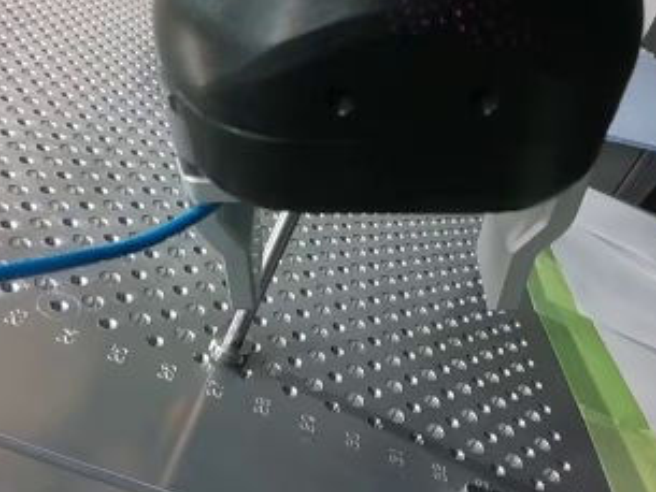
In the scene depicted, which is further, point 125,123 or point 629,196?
point 629,196

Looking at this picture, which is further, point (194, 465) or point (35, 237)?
point (35, 237)

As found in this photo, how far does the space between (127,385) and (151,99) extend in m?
0.294

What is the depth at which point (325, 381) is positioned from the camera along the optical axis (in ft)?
0.954

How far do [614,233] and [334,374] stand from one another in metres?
0.548

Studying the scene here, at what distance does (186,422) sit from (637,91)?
100.5 centimetres

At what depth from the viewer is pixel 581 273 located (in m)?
0.564

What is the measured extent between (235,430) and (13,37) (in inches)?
14.61

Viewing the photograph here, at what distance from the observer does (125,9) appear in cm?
65.4

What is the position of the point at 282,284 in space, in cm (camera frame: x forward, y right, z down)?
(34.3, -2.4, 2.0)

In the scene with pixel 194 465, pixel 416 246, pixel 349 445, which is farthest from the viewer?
pixel 416 246

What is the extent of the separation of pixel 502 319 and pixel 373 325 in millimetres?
112

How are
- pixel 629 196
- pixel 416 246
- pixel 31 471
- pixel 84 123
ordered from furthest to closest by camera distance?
1. pixel 629 196
2. pixel 416 246
3. pixel 84 123
4. pixel 31 471

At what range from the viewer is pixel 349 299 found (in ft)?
1.178

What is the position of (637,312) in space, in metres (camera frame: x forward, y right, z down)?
(0.548, 0.259, 0.056)

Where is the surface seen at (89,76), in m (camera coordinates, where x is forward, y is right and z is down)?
(0.471, -0.171, -0.121)

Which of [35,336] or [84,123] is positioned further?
[84,123]

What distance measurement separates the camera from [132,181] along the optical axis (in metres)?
0.370

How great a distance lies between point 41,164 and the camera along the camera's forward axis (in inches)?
13.60

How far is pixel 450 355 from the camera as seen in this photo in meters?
0.353

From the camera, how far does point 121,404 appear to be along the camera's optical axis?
0.232 meters

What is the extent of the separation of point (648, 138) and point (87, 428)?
0.831 metres

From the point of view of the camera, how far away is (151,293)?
295 millimetres
